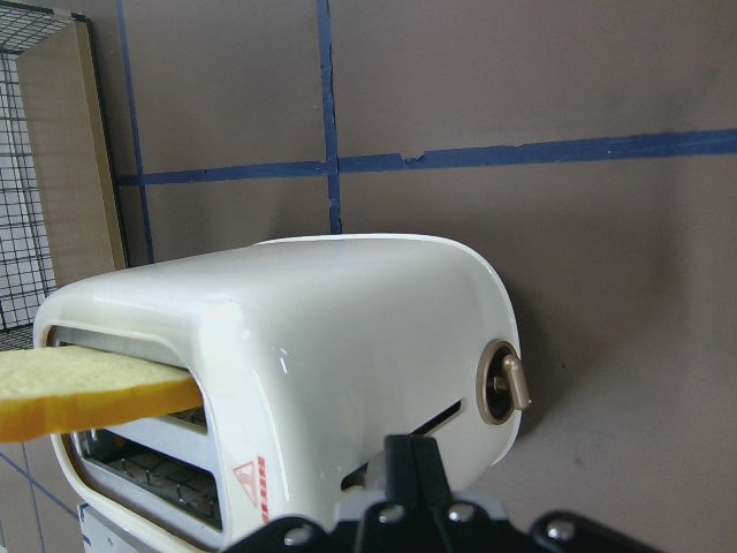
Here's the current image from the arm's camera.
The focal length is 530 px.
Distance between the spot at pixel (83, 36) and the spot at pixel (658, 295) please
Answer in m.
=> 0.530 m
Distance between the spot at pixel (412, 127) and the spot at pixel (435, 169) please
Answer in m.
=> 0.029 m
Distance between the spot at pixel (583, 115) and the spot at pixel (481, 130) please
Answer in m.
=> 0.052 m
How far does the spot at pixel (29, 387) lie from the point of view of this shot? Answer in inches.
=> 7.2 in
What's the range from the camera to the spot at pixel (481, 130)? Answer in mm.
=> 280 mm
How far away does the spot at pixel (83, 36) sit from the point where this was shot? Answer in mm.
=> 497 mm
